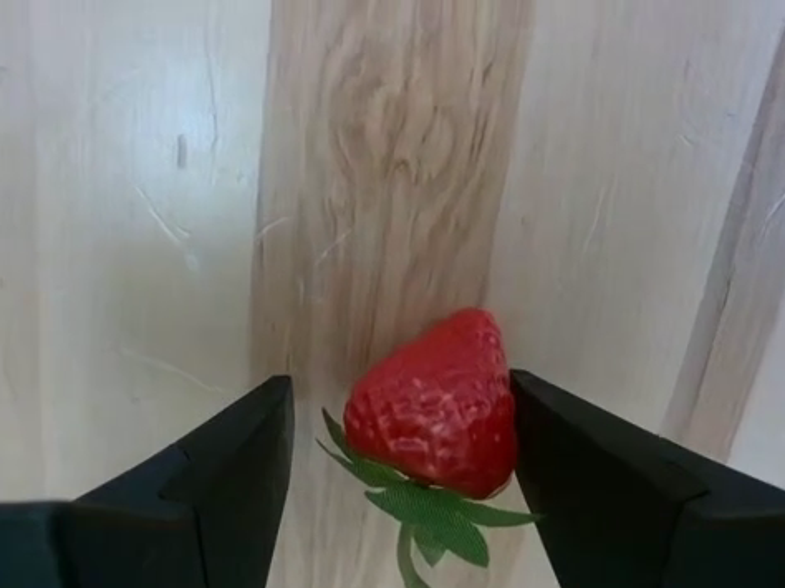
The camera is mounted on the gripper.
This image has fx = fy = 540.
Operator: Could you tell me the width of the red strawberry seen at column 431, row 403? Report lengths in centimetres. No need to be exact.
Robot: ~3 centimetres
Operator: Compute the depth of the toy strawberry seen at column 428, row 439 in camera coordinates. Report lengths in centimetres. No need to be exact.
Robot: ~8 centimetres
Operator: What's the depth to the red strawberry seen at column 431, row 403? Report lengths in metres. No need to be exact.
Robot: ~0.09 metres
